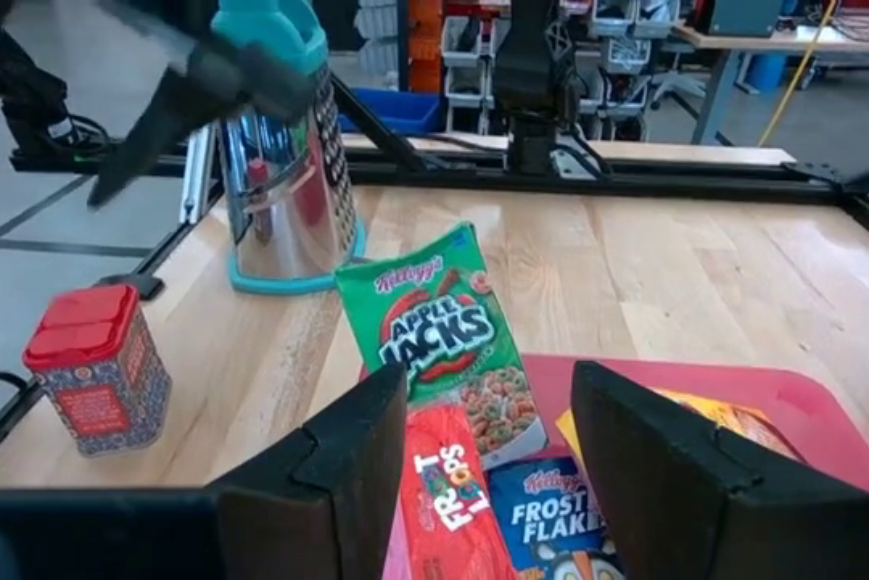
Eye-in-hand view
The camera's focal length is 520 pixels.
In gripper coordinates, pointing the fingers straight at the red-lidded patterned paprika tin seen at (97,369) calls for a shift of 19.4 cm to the left and 8.1 cm down.
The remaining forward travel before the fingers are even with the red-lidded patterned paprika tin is 15.1 cm.
